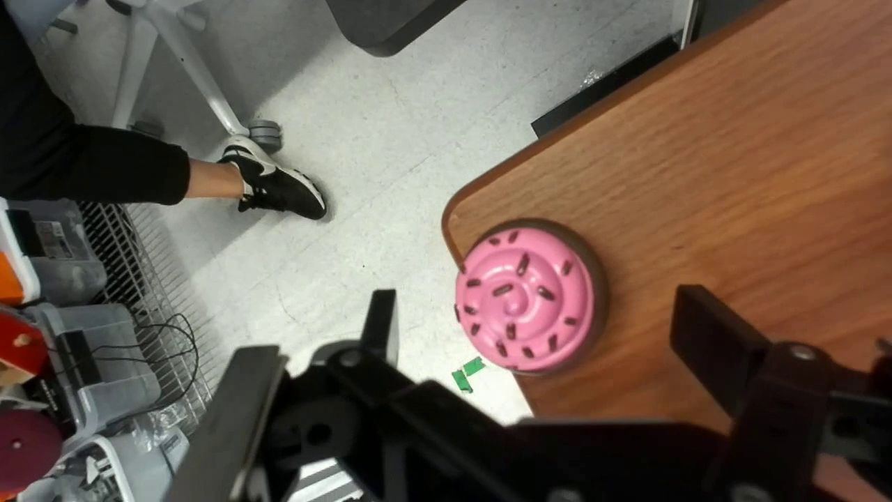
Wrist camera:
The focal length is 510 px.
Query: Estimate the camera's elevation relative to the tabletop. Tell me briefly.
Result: The lens's height over the tabletop is 19.5 centimeters.
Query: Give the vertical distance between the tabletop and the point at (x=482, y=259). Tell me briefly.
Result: The point at (x=482, y=259) is 4.2 centimeters above the tabletop.
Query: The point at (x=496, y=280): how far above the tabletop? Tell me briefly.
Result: Measured up from the tabletop, the point at (x=496, y=280) is at 4.6 centimeters.
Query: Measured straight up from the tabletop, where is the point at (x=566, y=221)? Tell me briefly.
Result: Relative to the tabletop, the height of the point at (x=566, y=221) is 0.0 centimeters.
